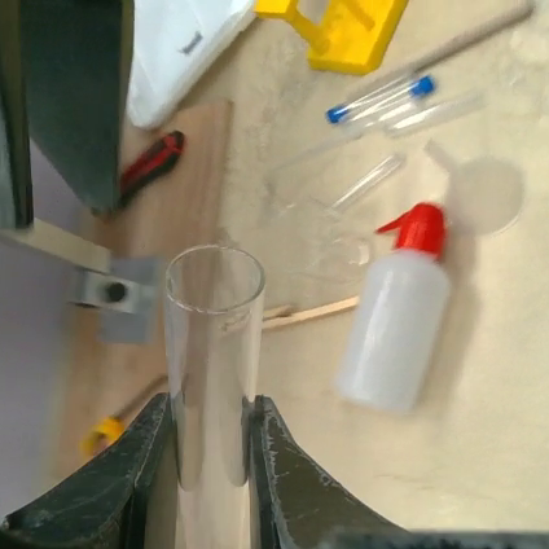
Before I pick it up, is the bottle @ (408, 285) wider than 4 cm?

Yep.

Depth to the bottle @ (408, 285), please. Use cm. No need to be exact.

38 cm.

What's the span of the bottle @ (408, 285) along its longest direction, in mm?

147 mm.

